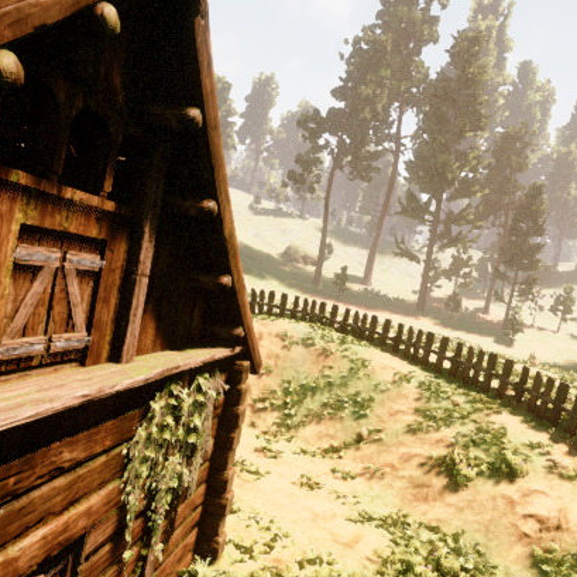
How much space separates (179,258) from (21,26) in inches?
139

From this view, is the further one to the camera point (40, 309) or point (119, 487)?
point (119, 487)

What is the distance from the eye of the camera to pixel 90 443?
4.38 m

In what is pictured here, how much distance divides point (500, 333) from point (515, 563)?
42.3 metres

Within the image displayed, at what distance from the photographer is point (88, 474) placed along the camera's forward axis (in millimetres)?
4422

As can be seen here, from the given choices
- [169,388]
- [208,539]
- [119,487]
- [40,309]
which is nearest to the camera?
[40,309]

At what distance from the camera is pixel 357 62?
51006mm

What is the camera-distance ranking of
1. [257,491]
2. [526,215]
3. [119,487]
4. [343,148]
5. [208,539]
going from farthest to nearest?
[343,148]
[526,215]
[257,491]
[208,539]
[119,487]

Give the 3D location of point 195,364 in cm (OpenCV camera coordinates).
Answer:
(-117, 98, 587)

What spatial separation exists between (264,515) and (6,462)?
697 cm

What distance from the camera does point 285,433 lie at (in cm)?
1431

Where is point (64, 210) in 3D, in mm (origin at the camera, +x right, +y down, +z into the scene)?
(-1885, -657, 4009)

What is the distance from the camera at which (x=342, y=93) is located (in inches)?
2117

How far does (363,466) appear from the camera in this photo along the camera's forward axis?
40.1 ft

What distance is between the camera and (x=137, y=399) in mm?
5016

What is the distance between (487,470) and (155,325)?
9.08 meters

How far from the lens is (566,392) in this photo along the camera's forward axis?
1204cm

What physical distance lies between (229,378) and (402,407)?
836 cm

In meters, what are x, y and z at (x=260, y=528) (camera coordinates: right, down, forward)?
(-0.52, 4.67, 8.82)

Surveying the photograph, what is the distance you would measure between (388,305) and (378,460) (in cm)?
4263

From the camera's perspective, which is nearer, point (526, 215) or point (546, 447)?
point (546, 447)

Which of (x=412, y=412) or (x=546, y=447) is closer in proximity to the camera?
(x=546, y=447)

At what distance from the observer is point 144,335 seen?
219 inches
